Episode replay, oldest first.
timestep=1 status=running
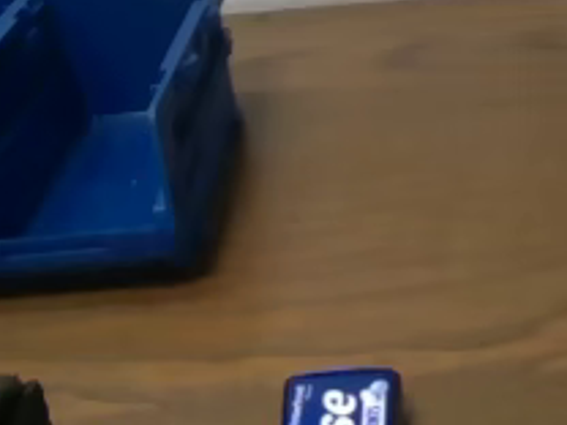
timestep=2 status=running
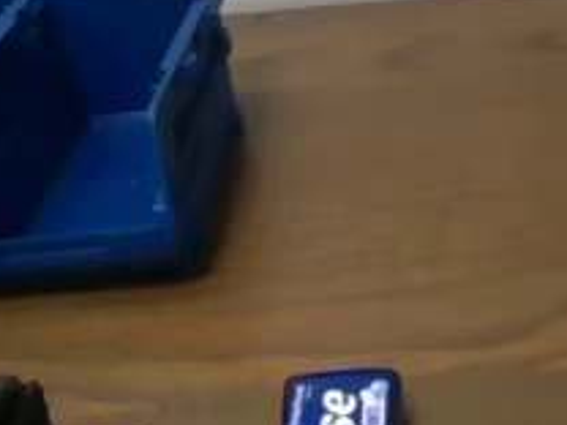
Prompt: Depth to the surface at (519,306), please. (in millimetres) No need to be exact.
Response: 349

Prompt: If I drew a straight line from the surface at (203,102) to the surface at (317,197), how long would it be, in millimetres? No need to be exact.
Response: 69

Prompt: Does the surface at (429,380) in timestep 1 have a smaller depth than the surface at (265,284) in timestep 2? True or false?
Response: True

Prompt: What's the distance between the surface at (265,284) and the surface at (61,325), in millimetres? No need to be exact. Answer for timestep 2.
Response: 81

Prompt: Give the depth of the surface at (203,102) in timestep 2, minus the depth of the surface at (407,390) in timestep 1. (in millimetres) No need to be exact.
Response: 95

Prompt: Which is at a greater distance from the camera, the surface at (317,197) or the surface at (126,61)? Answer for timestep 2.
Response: surface at (126,61)

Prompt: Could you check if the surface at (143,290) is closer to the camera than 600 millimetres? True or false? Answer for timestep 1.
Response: True

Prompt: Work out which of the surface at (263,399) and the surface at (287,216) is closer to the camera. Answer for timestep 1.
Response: surface at (263,399)

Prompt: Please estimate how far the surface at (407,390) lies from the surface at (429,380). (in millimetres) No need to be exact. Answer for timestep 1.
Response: 9

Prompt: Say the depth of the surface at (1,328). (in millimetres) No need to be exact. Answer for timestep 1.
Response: 397

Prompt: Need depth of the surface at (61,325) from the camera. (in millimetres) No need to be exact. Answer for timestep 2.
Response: 391

